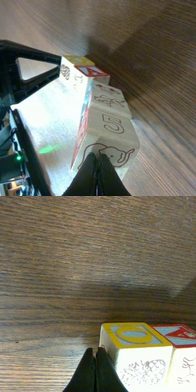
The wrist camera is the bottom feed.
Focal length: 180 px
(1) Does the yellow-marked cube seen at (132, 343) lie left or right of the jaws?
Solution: right
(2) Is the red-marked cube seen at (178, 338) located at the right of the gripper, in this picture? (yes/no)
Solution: Yes
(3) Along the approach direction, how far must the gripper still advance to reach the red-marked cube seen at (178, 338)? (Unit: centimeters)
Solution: 0.6
